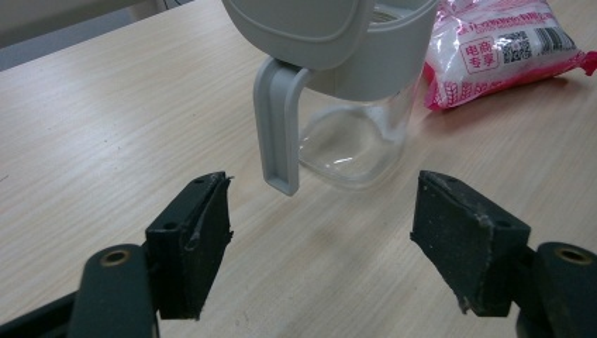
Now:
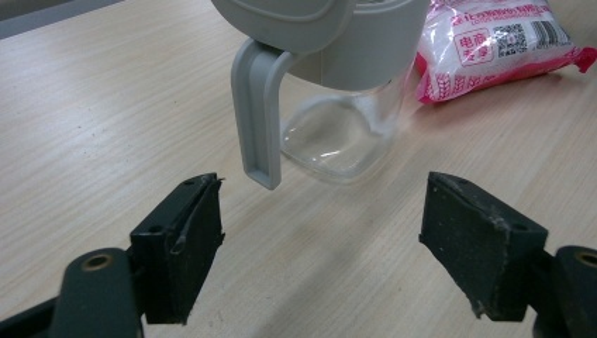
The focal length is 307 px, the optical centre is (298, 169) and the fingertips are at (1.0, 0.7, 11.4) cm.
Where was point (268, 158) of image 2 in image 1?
[287, 166]
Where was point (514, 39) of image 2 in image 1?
[518, 45]
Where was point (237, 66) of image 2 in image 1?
[258, 83]
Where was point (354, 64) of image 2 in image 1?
[366, 77]
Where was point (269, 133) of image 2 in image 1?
[289, 143]
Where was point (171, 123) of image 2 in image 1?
[190, 135]
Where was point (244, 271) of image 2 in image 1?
[266, 273]
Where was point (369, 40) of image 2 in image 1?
[380, 55]
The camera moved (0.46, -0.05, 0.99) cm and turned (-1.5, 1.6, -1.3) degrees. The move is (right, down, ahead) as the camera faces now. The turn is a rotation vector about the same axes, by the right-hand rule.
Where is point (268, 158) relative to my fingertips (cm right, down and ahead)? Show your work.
Same point in image 1: (287, 166)
Lens distortion: small
Without the rotation = (287, 166) rotated by (1.5, -1.6, 1.3) degrees = (279, 158)
Disparity in x = 279 − 268 = 11 px
Pixels from centre = 279 − 298 = -19 px
Depth = (focal length × move right − pixels from centre × move ahead) ÷ disparity = (307 × 0.46 − (-19) × 0.99) ÷ 11 = (141.22 − (-18.81)) ÷ 11 = 160.03 ÷ 11 = 14.5 cm
Right of the camera = (x − centre x) × depth ÷ focal length = (268 − 298) × 14.5 ÷ 307 = -1.4 cm
Down from the camera = (y − centre y) × depth ÷ focal length = (158 − 169) × 14.5 ÷ 307 = -0.5 cm
From the fingertips = (right, down, depth) − fingertips = (-1.4, -0.5, 14.5) − (1.0, 0.7, 11.4) = (-2.4, -1.2, 3.1) cm
Between the fingers? no
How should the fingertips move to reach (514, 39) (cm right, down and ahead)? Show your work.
Same point in image 1: (518, 45)
Lens distortion: small
Without the rotation = (518, 45) rotated by (1.5, -1.6, 1.3) degrees = (510, 43)
Disparity in x = 510 − 514 = -4 px, too small to triangulate
Depth by eye ≈ 21.9 cm
Right of the camera ≈ 15.6 cm
Down from the camera ≈ -9.4 cm
From the fingertips = (right, down, depth) − fingertips = (15.6, -9.4, 21.9) − (1.0, 0.7, 11.4) = (14.6, -10.1, 10.5) cm
Between the fingers? no
